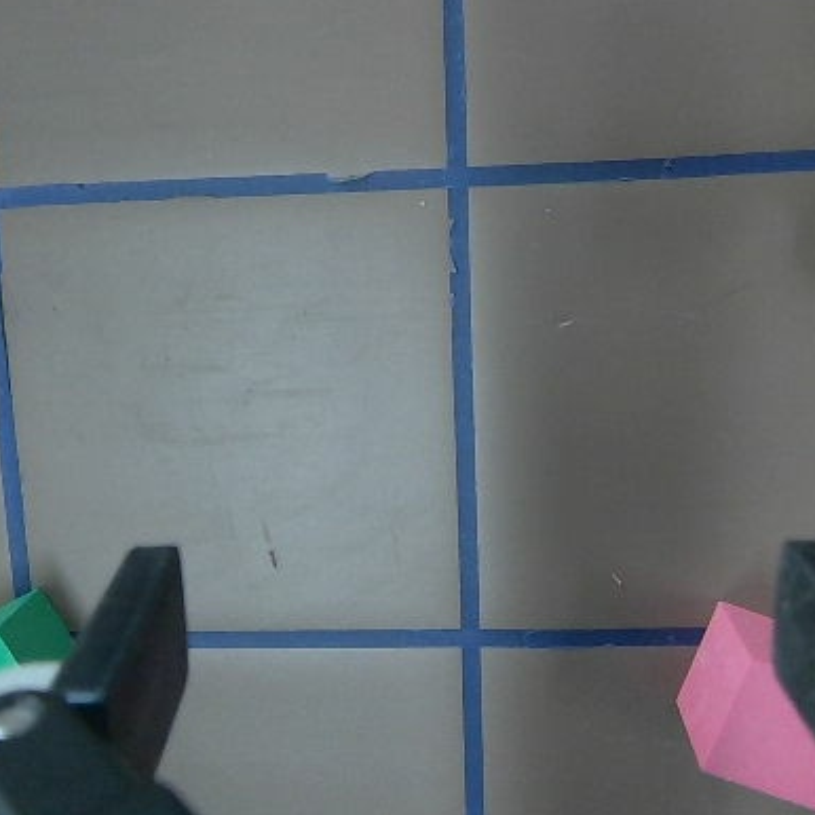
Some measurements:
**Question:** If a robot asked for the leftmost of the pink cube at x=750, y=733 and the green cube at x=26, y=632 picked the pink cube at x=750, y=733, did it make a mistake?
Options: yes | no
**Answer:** yes

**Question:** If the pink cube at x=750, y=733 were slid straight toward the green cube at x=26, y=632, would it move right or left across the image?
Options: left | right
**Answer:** left

